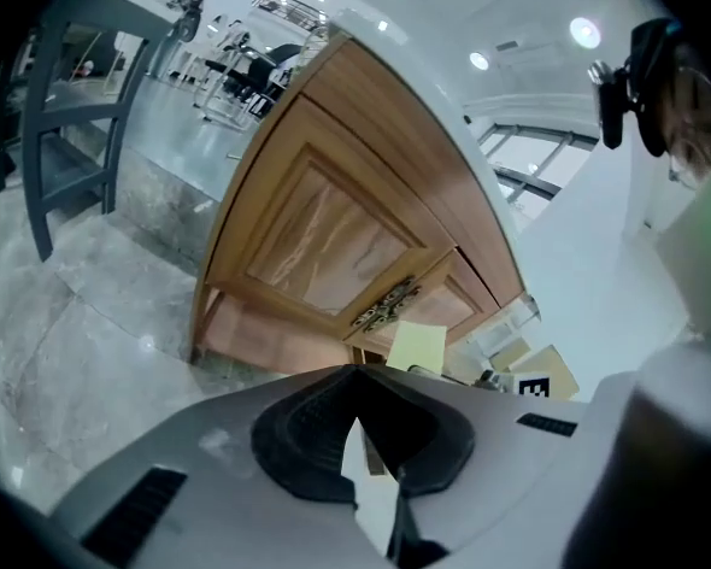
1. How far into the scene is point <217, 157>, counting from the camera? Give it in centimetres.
65 cm
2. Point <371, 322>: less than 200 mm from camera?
no
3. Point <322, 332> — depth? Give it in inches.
14 in
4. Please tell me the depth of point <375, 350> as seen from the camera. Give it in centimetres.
42 cm
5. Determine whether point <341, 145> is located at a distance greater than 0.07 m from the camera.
yes
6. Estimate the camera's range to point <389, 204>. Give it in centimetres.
20 cm
